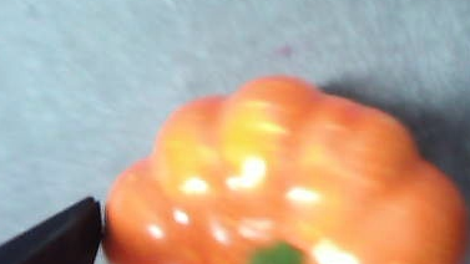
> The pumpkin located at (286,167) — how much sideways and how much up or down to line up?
left 0.3 cm, then up 1.8 cm
